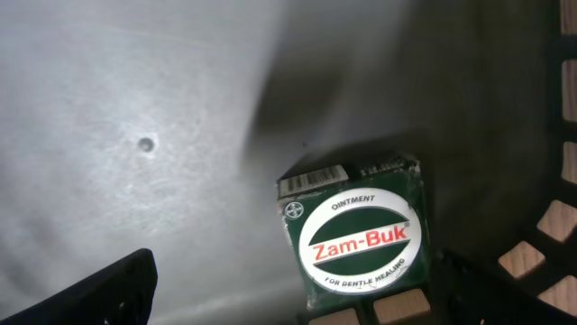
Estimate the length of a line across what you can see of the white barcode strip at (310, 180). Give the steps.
Actual span ≈ 3.0 cm
Edges: (280, 189), (345, 171)
Span in the image = √((345 - 280)² + (189 - 171)²) = 67 px
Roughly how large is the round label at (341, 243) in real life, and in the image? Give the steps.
Actual span ≈ 5.6 cm
Edges: (298, 249), (421, 233)
Span in the image = √((421 - 298)² + (249 - 233)²) = 124 px
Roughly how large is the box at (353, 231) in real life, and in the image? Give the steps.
Actual span ≈ 6.2 cm
Edges: (291, 245), (426, 215)
Span in the image = √((426 - 291)² + (245 - 215)²) = 138 px
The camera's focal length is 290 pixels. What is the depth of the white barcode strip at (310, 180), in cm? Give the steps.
Distance = focal length × actual span / span in the image = 290 × 3.0 / 67 = 13.0 cm
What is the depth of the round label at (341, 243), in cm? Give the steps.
Distance = focal length × actual span / span in the image = 290 × 5.6 / 124 = 13.1 cm
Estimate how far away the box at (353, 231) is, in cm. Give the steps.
Distance = focal length × actual span / span in the image = 290 × 6.2 / 138 = 13.0 cm
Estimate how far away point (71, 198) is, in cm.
14.3
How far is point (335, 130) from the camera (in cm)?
13.6
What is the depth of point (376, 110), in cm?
13.3
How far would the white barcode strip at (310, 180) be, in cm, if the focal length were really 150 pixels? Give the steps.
Distance = focal length × actual span / span in the image = 150 × 3.0 / 67 = 6.7 cm
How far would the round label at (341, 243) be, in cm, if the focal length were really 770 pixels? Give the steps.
Distance = focal length × actual span / span in the image = 770 × 5.6 / 124 = 34.8 cm
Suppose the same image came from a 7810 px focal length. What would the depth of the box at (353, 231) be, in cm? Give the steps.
Distance = focal length × actual span / span in the image = 7810 × 6.2 / 138 = 350.9 cm
